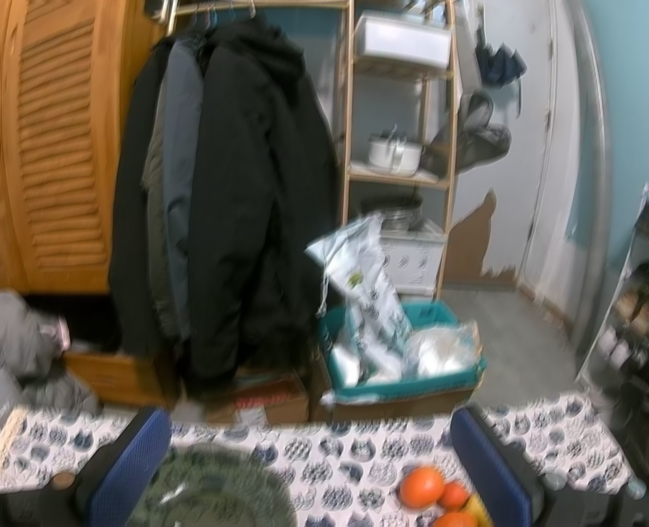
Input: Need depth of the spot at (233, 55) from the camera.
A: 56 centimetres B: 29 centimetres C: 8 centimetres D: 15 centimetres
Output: A
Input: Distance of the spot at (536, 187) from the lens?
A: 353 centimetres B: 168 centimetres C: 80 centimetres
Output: B
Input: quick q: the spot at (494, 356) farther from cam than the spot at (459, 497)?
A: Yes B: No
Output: A
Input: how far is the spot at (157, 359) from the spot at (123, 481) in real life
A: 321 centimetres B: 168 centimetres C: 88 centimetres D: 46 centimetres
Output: C
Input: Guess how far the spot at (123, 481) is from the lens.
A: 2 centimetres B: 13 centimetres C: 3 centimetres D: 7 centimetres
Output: D
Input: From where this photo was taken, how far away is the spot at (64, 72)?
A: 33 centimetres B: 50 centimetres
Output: B
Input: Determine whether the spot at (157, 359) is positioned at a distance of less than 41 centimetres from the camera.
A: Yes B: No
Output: B
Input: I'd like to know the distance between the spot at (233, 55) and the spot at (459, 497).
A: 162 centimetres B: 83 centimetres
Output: B
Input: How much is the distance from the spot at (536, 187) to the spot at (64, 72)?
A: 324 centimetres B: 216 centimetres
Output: B
